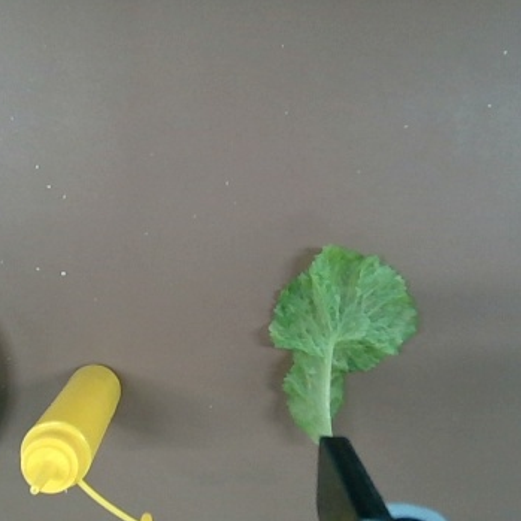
Operator: Relative to the gripper, how far over to the left or right is the yellow squeeze bottle at <60, 445> (millimetres)?
Robot: 73 left
Operator: whats the distance gripper tips -> the green lettuce leaf at <345, 317>
Measure in millimetres. Digits only.
Robot: 357
Operator: How much does the wrist need to advance for the fingertips to be even with the yellow squeeze bottle at <60, 445> (millimetres)? Digits only.
Robot: 200
